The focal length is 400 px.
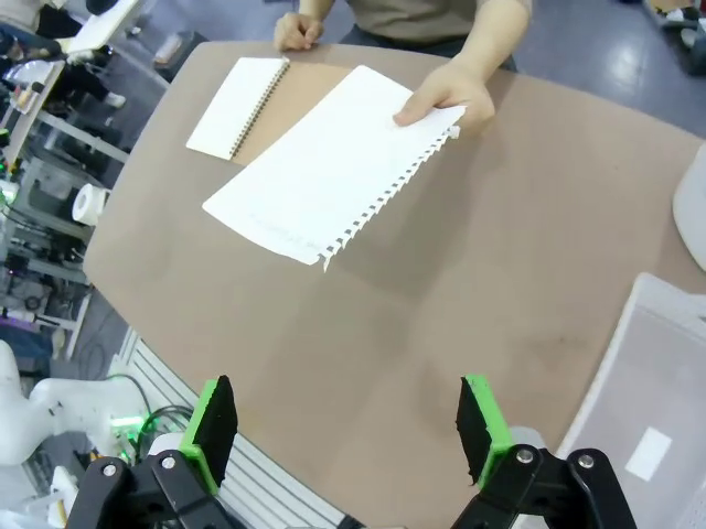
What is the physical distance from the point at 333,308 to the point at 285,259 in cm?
10.2

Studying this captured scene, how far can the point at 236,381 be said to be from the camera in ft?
1.726

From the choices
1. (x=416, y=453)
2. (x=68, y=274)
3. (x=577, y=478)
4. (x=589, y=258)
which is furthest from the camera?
(x=68, y=274)

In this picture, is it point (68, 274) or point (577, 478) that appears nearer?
point (577, 478)

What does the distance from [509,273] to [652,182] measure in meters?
0.209

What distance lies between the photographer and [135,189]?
0.741 meters

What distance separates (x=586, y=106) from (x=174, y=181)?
680 millimetres

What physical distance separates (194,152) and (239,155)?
0.126 m

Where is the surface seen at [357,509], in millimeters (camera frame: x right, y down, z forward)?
(4, 276, 418)

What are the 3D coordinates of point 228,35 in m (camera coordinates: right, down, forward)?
(-0.806, -1.546, 2.173)

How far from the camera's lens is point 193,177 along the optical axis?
661mm

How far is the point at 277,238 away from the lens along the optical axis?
0.293m

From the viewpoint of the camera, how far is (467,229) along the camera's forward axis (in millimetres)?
443

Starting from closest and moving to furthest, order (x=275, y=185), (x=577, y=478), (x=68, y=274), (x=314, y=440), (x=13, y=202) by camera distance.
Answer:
1. (x=577, y=478)
2. (x=275, y=185)
3. (x=314, y=440)
4. (x=13, y=202)
5. (x=68, y=274)

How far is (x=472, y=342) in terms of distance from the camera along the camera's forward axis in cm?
41.3

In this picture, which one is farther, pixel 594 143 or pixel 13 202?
pixel 13 202

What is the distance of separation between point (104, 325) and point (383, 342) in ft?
7.201

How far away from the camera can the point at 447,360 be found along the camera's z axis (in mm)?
420

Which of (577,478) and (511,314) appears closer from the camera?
(577,478)

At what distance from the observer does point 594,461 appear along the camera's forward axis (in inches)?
3.23

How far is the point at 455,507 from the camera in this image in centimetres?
37.6

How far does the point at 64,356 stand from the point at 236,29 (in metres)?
2.465

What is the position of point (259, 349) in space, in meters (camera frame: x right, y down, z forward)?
(-0.126, 0.099, 0.521)
